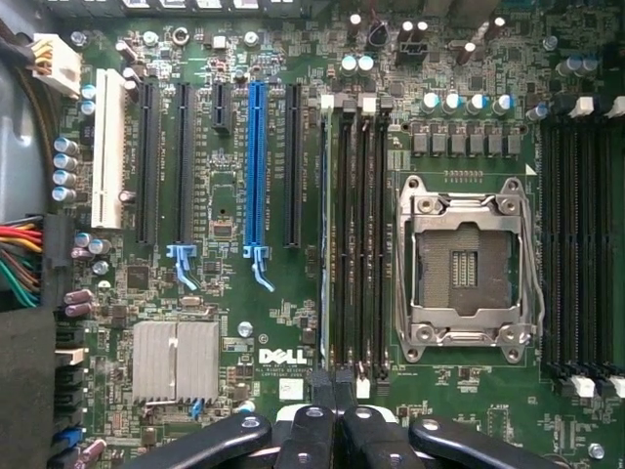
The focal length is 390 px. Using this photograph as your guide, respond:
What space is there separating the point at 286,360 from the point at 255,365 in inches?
0.70

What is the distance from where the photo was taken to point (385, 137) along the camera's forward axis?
8.46 inches

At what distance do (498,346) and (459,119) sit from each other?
0.128 metres

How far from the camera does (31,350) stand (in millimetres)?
176

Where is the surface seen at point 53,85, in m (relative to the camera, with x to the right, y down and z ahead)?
(-0.141, -0.084, 0.208)

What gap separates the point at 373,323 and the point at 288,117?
122 mm

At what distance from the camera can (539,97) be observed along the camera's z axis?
0.715 ft

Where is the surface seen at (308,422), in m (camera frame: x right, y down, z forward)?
(-0.001, 0.045, 0.094)

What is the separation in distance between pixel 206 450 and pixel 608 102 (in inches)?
9.75

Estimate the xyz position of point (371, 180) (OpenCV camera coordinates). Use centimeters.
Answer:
(3.3, -3.3, 21.5)

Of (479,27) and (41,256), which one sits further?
(479,27)

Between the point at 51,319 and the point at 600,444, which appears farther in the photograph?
the point at 600,444

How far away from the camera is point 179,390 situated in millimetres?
205

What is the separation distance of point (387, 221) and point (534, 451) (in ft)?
0.501

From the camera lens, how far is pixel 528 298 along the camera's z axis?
211mm

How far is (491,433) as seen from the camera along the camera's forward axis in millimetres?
213

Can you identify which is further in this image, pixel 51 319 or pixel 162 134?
pixel 162 134

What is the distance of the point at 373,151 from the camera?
21.6cm

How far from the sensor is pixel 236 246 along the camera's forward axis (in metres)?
0.217

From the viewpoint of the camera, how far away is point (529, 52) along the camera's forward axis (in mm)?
219

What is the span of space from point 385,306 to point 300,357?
0.181 ft
